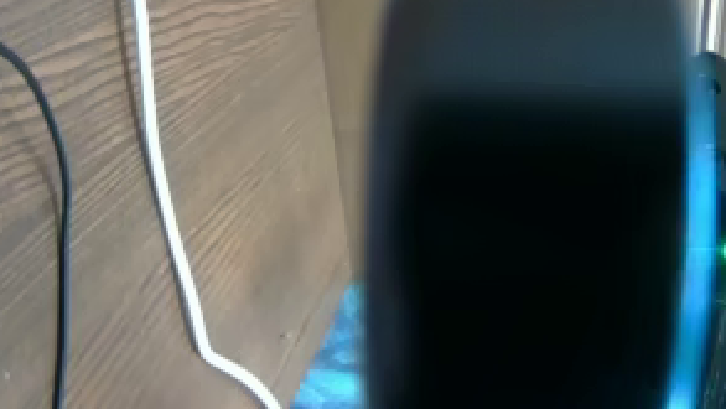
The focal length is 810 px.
Seen from the camera, the point at (21, 105) lies at a depth of 17.9 inches.
Of the point at (340, 149) and the point at (303, 348), the one nearer the lens is the point at (303, 348).
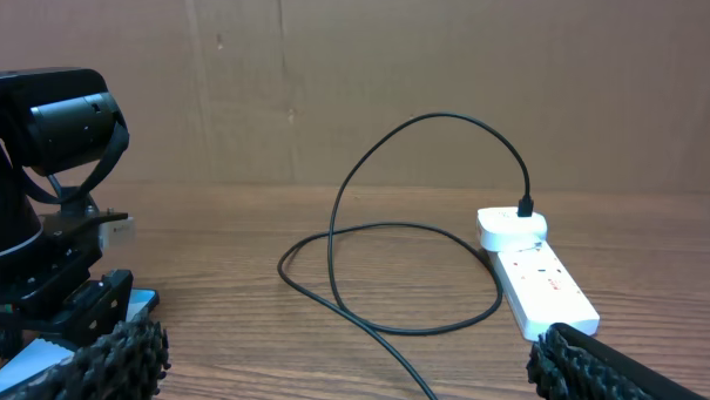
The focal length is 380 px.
Seen from the camera, the point at (658, 35) lies at a depth of 19.5 inches.
Of the point at (215, 289) and the point at (32, 312), the one nearer the lens is the point at (32, 312).
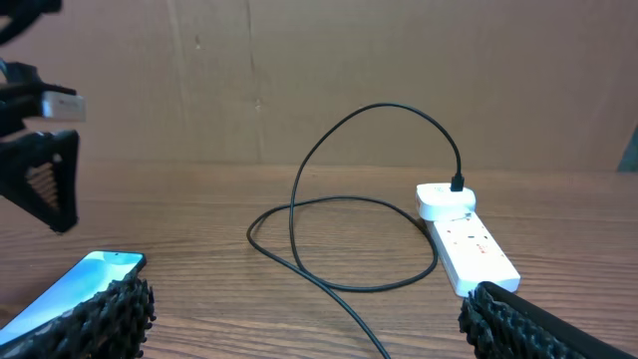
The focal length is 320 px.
Seen from the camera, the point at (95, 132) lies at a depth of 25.8 inches.
Of the point at (268, 176) and the point at (270, 226), the one nearer the lens is the point at (270, 226).
